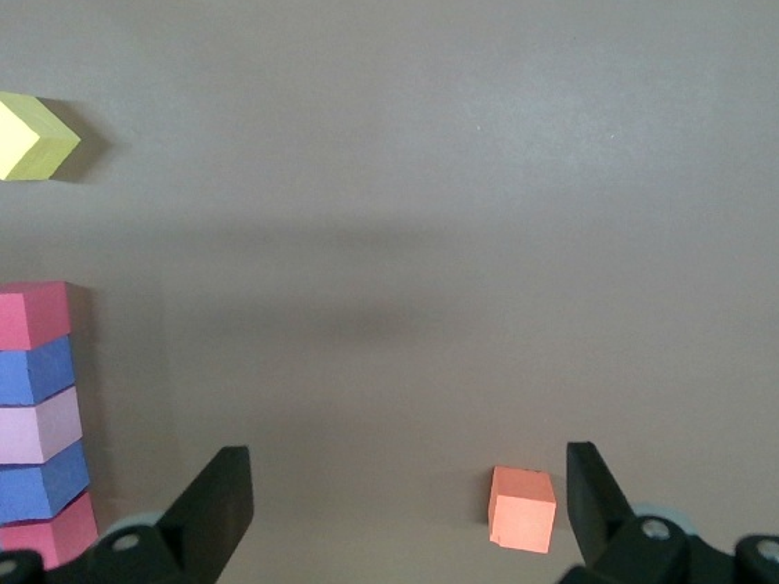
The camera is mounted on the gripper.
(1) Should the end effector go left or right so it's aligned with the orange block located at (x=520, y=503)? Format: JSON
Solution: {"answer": "right"}
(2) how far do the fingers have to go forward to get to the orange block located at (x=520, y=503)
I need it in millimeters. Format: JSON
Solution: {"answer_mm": 362}
